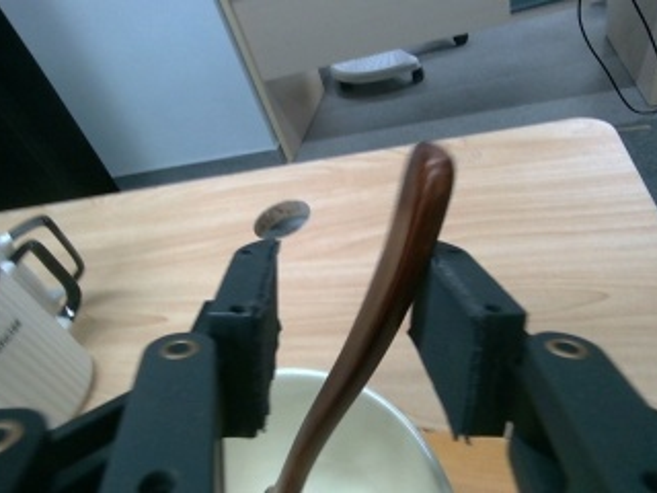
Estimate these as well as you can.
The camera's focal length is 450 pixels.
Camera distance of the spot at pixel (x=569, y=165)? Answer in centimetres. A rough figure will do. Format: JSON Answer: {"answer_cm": 31}
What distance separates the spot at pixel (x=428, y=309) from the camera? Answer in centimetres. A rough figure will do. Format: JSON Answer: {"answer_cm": 9}
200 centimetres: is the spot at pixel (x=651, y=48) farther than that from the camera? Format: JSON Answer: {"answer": false}
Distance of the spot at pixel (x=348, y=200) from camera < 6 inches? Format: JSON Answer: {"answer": false}
